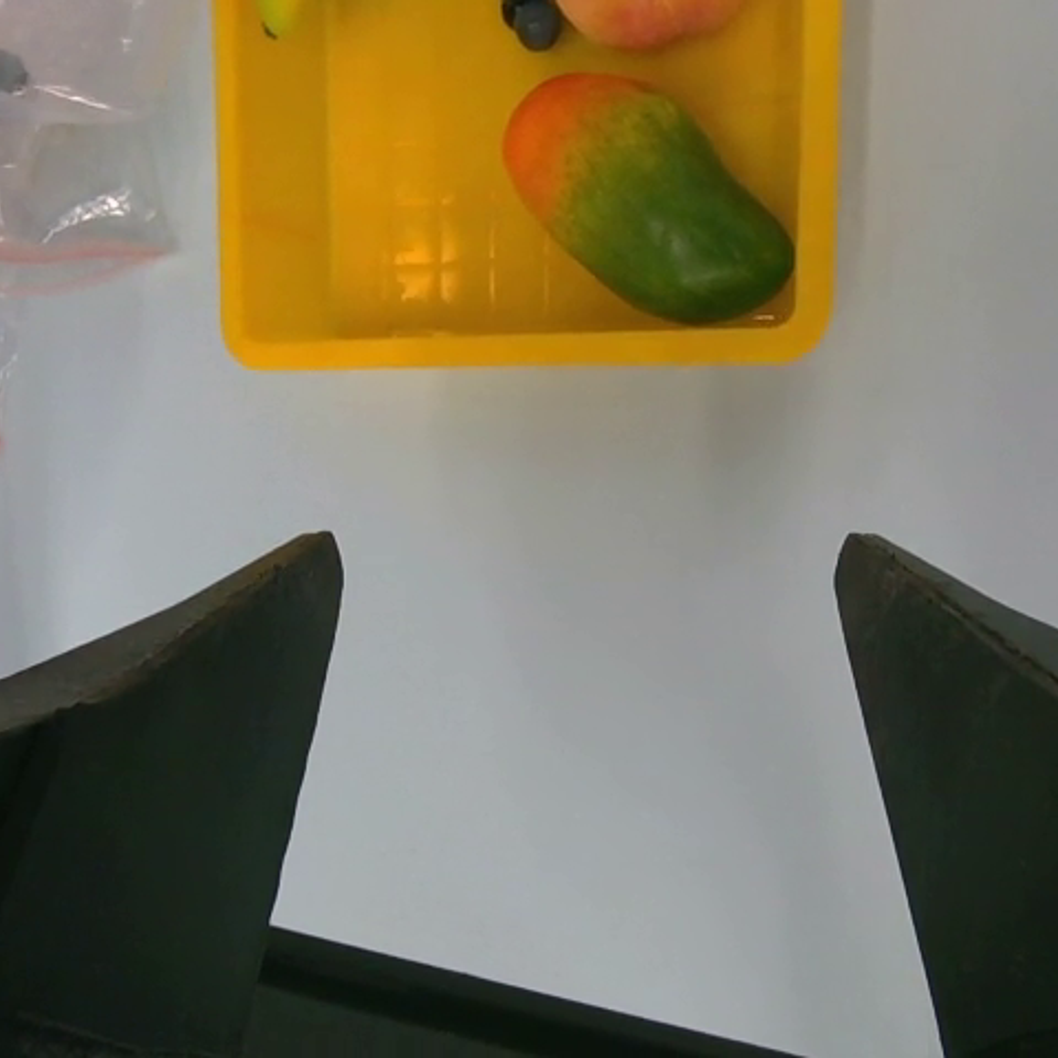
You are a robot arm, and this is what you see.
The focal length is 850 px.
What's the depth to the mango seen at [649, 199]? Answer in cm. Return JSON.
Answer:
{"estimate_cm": 28.7}
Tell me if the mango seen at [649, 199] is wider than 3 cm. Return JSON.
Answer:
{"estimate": true}
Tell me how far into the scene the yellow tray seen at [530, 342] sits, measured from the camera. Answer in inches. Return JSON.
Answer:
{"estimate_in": 12.3}
